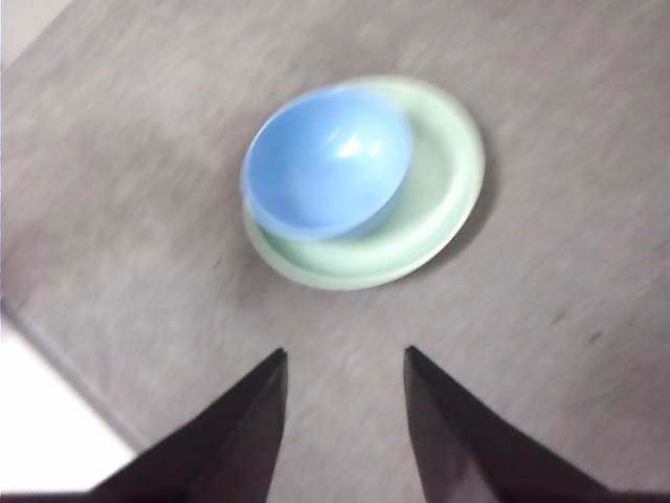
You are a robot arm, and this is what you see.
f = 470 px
To center on the blue bowl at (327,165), the arm must translate left.
The fingertips would draw even with the blue bowl after a forward move of thirty-two centimetres.
To reach the green plate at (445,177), the hand has to go right.
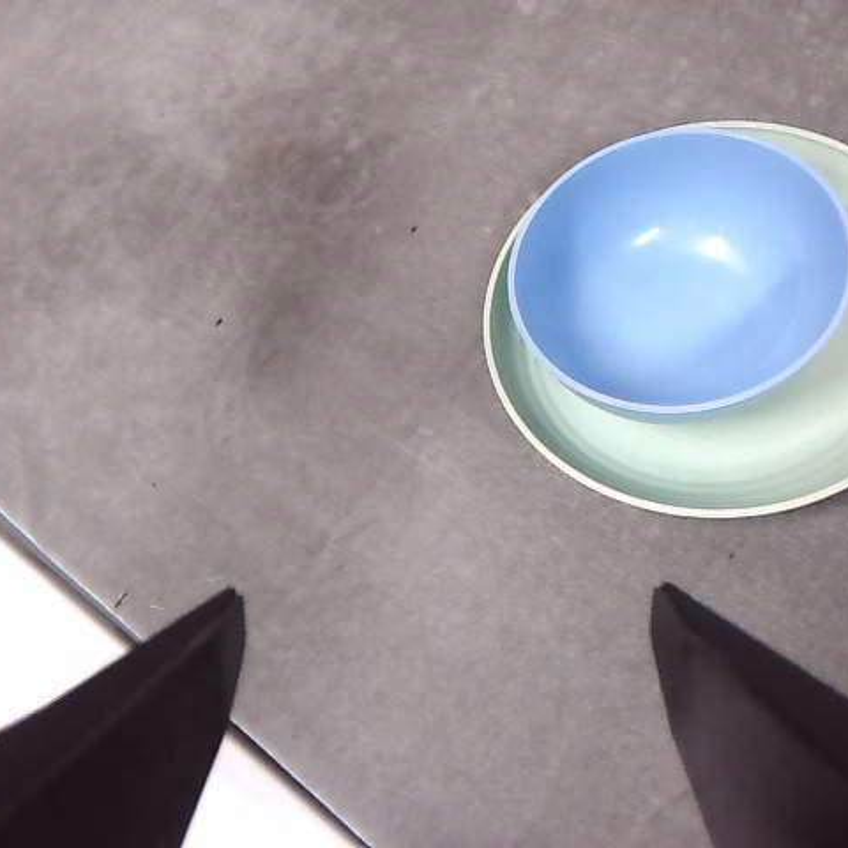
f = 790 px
To center on the green plate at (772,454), the arm must translate right.
The fingertips would draw even with the blue bowl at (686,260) after a forward move of twenty-nine centimetres.
To reach the blue bowl, the hand has to go right.
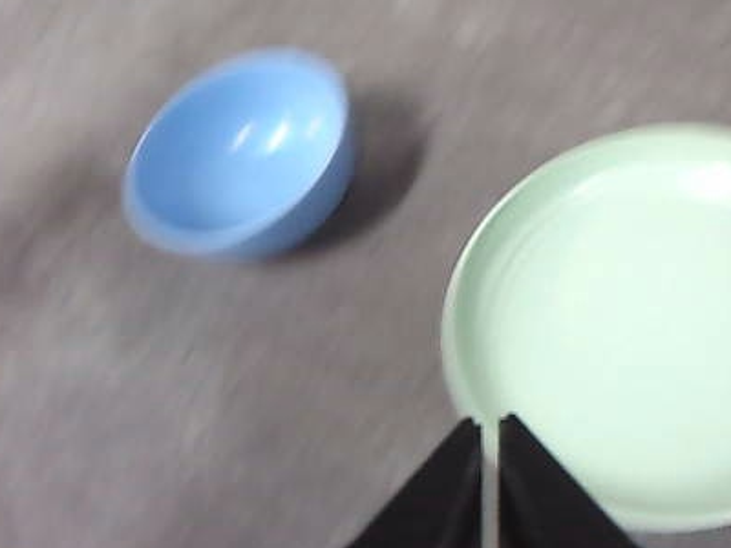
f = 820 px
To center on the blue bowl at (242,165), the arm must translate left.
The fingertips would draw even with the blue bowl after a forward move of forty centimetres.
To reach the green plate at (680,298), the hand has to go right.
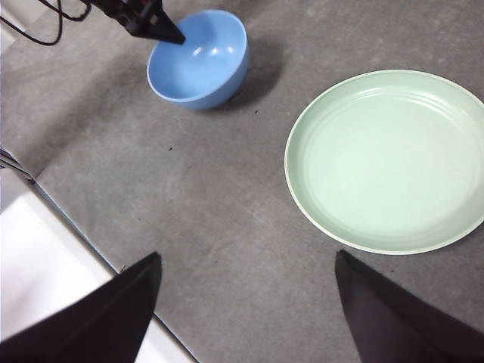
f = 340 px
To center on the blue bowl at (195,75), the arm must translate left.
The fingertips would draw even with the green plate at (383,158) after a forward move of twenty-three centimetres.
To reach the green plate, the hand has to go right.
